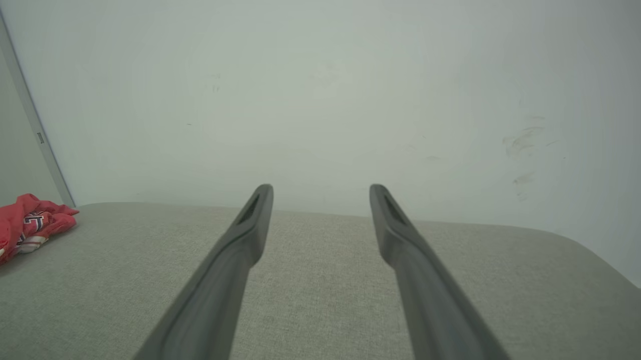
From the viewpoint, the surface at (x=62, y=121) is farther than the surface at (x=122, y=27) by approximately one hundred fifty-one millimetres.
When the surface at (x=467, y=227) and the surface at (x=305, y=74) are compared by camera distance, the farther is the surface at (x=305, y=74).
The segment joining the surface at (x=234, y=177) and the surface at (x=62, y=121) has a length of six hundred forty-six millimetres.
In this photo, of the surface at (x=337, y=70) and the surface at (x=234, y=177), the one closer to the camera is the surface at (x=337, y=70).
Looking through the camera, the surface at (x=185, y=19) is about five hundred eighty-nine millimetres away.
